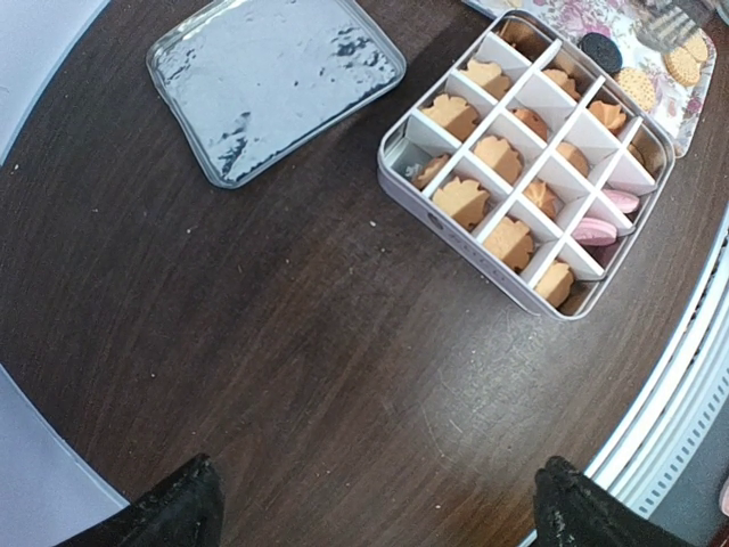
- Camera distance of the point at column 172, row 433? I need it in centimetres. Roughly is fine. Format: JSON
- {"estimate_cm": 29}
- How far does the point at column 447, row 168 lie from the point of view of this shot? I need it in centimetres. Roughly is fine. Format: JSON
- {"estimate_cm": 24}
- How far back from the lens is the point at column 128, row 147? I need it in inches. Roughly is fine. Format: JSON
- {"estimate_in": 11}
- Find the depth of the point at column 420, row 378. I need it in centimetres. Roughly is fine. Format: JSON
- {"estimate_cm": 29}
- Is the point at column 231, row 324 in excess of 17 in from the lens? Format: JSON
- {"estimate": false}
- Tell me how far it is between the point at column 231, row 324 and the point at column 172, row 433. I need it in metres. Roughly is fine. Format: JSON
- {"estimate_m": 0.12}
